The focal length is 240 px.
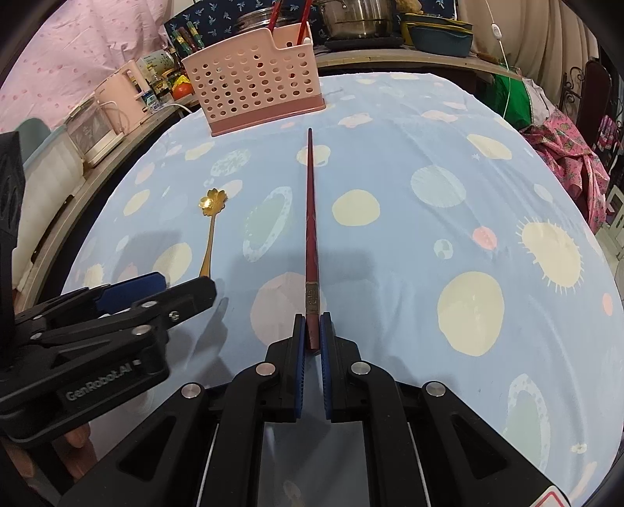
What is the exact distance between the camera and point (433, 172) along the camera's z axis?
17.5cm

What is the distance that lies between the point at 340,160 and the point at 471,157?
0.129 metres

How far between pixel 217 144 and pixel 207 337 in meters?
0.272

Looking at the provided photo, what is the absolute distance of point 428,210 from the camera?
0.507ft

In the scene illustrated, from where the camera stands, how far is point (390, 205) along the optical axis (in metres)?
0.164

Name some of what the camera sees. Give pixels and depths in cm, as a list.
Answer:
- chopstick (311, 211): 17.3 cm
- holder (254, 86): 26.8 cm

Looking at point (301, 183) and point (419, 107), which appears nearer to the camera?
point (301, 183)

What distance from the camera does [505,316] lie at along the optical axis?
4.03 inches

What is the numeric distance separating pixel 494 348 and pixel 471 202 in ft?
0.358

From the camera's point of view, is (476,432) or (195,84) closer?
(476,432)

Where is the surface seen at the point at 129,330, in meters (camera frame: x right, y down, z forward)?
(-0.066, 0.025, 0.066)

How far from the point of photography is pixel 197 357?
0.129 m

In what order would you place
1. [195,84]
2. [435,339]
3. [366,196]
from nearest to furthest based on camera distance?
[435,339] → [366,196] → [195,84]

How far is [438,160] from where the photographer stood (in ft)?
0.598

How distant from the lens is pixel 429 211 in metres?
0.154

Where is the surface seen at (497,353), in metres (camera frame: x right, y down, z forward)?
(0.097, 0.048, 0.094)

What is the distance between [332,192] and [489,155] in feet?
0.557

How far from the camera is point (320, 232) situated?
16.3 centimetres
